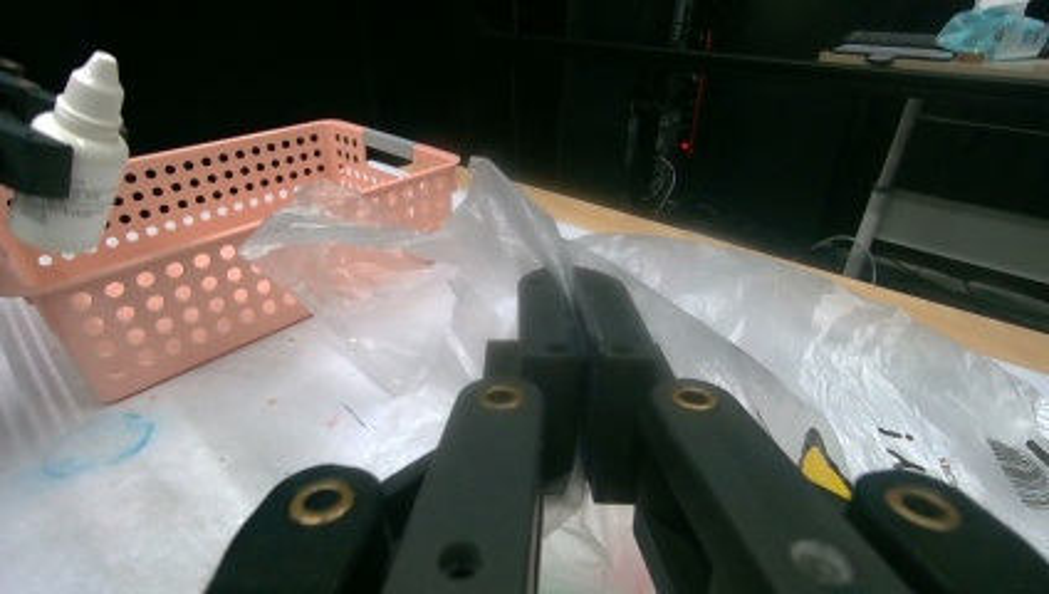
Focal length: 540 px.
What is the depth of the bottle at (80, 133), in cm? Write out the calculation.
Real span ≈ 8.3 cm
Edge pixels: (52, 250), (100, 53)
Apparent span = √((100 - 52)² + (250 - 53)²) = 203 px
Distance = focal length · real span / apparent span = 540 · 8.3 / 203 = 22.1 cm
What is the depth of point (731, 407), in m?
0.07
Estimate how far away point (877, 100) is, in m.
1.40
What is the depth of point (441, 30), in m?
1.44
